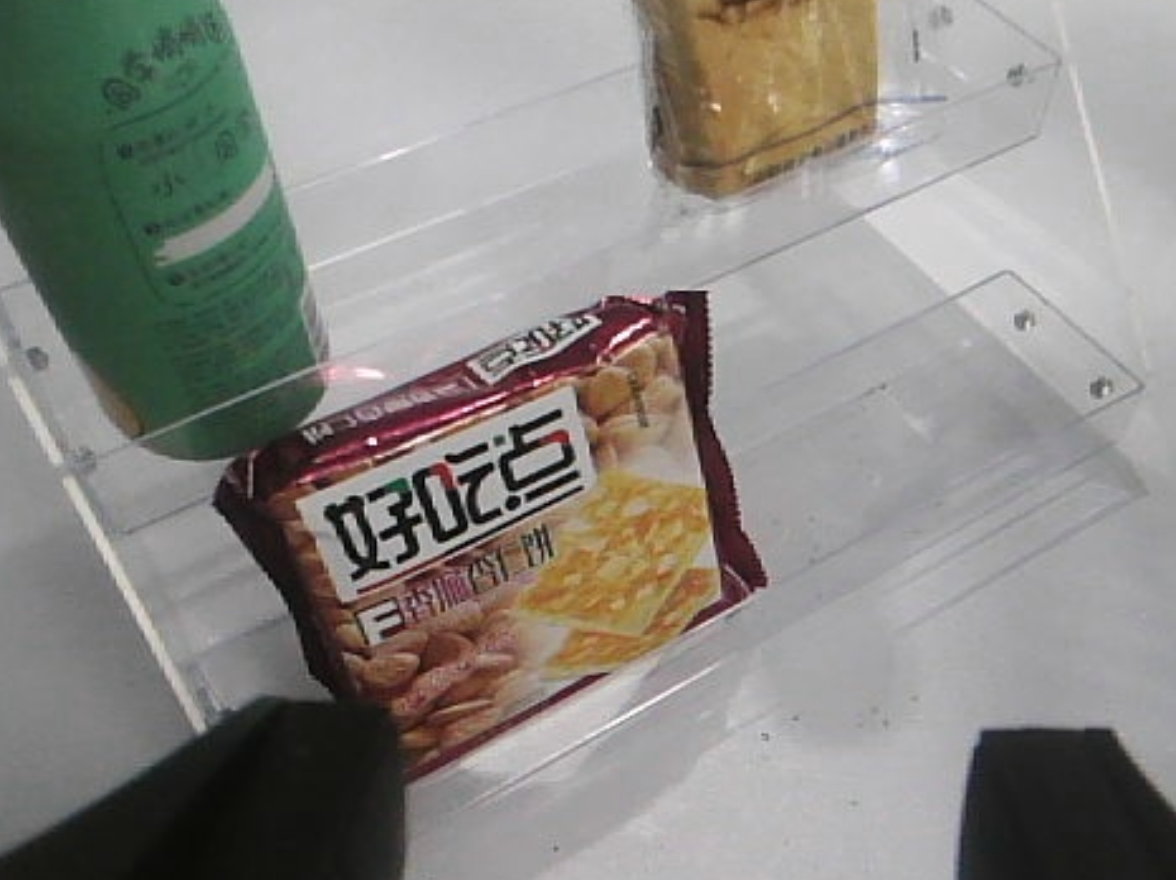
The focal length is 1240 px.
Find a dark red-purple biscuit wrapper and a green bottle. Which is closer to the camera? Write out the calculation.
Dark red-purple biscuit wrapper: at (502, 534), depth ~ 35.3 cm
Green bottle: at (117, 188), depth ~ 28.2 cm
Comparison: 28.2 < 35.3
Closer to the camera: green bottle
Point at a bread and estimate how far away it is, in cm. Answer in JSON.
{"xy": [757, 67], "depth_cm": 38.8}
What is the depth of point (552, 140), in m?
0.612
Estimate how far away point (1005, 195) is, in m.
0.593
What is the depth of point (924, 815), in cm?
40.0
